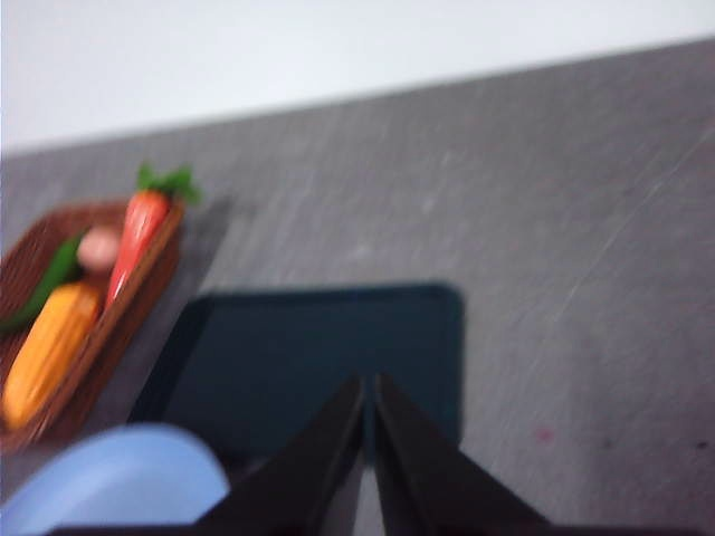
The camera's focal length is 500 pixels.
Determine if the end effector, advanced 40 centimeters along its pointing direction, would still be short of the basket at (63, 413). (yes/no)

no

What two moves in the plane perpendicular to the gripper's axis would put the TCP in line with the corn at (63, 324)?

left: 26.7 centimeters; down: 13.7 centimeters

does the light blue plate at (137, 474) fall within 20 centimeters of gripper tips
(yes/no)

no

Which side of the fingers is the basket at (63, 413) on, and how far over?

left: 24.2 centimeters

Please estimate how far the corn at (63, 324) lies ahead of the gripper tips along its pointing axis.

29.3 centimeters

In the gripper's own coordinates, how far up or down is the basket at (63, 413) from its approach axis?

down: 18.3 centimeters

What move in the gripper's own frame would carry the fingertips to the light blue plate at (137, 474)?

left: 17.2 centimeters; down: 21.1 centimeters; forward: 19.5 centimeters

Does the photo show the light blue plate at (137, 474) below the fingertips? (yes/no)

yes

